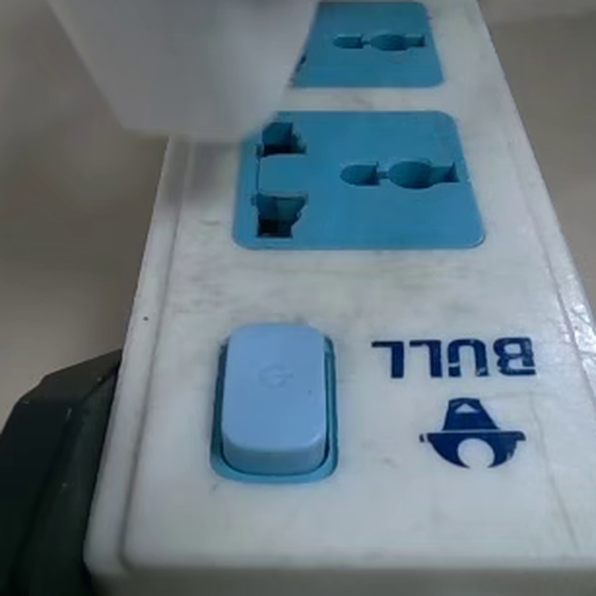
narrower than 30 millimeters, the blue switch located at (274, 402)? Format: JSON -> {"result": true}
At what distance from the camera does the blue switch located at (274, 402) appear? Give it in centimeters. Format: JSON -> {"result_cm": 7.9}
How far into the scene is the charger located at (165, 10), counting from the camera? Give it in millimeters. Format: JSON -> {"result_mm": 70}
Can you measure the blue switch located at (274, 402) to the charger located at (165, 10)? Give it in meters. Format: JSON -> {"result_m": 0.039}
